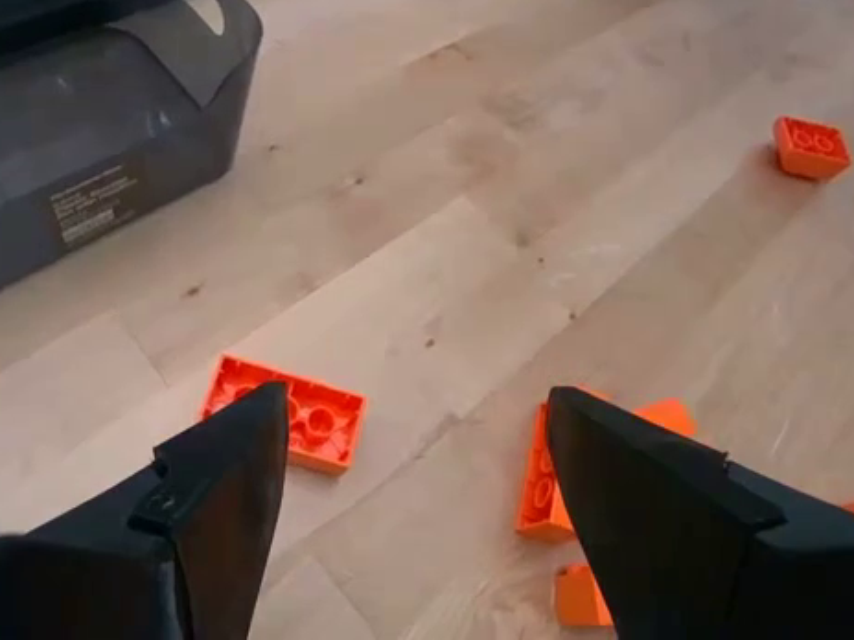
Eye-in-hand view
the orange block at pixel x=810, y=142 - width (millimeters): 50
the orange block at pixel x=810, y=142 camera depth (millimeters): 402
